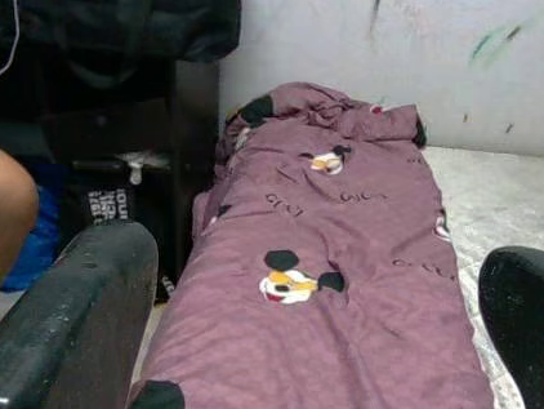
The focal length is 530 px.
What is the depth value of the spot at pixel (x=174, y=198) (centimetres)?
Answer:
About 120.8 cm from the camera.
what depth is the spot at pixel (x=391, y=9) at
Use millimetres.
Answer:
The camera is 1302 mm from the spot at pixel (x=391, y=9).
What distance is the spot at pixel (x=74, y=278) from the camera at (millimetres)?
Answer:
Approximately 74 mm.
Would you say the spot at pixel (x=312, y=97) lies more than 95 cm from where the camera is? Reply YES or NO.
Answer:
YES
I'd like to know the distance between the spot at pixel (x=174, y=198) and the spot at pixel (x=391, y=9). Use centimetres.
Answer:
Estimated: 70.3 cm.
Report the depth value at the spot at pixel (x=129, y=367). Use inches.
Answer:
Looks like 3.5 in.
